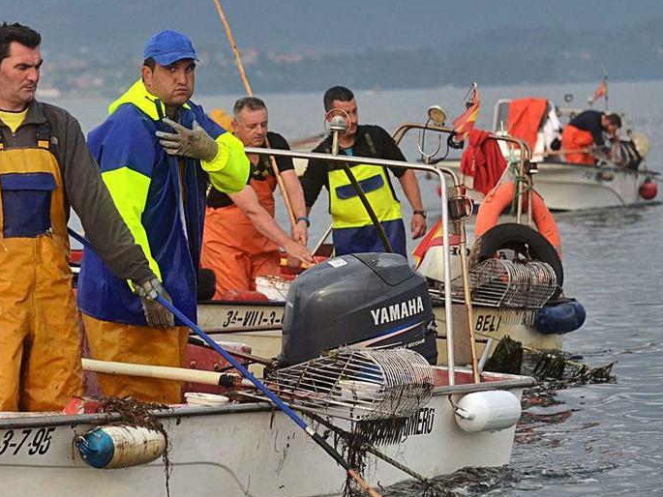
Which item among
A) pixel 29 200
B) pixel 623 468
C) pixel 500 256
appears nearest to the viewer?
pixel 29 200

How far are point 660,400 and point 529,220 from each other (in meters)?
3.97

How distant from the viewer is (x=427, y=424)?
18367 millimetres

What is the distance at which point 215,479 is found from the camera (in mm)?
16464

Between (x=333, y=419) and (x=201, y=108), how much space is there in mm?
1543

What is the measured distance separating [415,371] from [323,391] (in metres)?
0.42

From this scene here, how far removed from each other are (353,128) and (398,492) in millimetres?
7011

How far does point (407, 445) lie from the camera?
18.2 m

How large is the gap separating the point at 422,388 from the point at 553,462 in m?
5.12

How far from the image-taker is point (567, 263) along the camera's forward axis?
4789 centimetres

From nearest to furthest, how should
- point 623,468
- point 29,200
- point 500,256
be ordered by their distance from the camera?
point 29,200, point 623,468, point 500,256

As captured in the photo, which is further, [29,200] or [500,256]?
[500,256]

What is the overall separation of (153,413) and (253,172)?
33.8ft

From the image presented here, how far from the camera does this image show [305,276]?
18.2 meters

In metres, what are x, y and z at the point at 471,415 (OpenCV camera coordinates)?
(0.68, 0.81, 18.40)

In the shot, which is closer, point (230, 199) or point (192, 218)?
point (192, 218)

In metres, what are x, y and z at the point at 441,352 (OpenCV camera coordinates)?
(0.77, 0.73, 26.62)

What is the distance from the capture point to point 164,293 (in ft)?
52.7

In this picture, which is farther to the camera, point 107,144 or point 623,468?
point 623,468

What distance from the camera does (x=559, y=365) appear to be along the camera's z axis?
91.5ft

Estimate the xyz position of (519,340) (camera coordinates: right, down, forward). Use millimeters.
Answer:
(1340, 660, 27113)

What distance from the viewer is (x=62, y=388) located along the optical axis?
1560cm

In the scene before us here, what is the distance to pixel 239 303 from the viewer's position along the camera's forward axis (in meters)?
24.4
